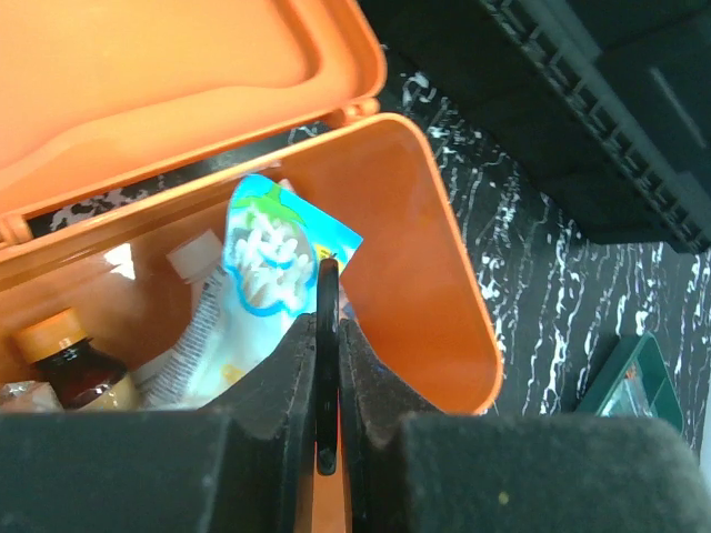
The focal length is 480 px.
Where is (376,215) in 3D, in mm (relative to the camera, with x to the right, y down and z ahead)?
(11, -29, 277)

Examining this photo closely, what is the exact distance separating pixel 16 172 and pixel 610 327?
1.989 feet

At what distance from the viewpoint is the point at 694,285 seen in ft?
2.425

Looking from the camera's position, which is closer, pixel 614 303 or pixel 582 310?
pixel 582 310

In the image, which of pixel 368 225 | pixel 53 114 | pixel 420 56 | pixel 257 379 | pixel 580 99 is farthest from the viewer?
pixel 420 56

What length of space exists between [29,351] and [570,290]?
1.646ft

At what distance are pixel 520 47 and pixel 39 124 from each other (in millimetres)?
287

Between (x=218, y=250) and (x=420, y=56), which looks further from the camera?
(x=420, y=56)

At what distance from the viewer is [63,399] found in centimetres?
20.4

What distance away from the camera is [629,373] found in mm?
564

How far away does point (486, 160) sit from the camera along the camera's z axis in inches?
18.16

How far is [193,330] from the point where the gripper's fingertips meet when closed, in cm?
10.6

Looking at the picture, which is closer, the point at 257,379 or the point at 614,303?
the point at 257,379

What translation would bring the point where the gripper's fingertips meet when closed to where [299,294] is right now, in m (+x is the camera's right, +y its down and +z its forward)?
(-0.016, -0.007, 0.063)

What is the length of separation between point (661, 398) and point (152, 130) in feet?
2.168

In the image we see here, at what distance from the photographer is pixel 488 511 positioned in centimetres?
3.0

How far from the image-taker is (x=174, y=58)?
20.2 centimetres

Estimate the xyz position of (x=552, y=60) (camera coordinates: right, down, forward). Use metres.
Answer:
(0.133, -0.140, 0.331)

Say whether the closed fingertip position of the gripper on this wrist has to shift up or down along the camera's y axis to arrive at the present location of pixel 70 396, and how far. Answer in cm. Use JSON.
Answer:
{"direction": "down", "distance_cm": 3.9}

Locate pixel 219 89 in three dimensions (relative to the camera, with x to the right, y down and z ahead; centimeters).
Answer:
(-5.7, -7.4, 19.9)

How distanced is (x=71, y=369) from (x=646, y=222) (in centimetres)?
48.7

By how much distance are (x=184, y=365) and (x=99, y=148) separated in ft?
0.357

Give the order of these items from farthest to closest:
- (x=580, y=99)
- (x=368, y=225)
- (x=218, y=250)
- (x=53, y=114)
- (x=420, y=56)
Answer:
(x=420, y=56), (x=580, y=99), (x=368, y=225), (x=218, y=250), (x=53, y=114)

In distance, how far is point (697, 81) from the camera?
0.333 meters

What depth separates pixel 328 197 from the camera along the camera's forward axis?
0.986ft

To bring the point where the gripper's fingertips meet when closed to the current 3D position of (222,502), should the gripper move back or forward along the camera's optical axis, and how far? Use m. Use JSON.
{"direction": "back", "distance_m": 0.114}

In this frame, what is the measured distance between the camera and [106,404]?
0.694 feet
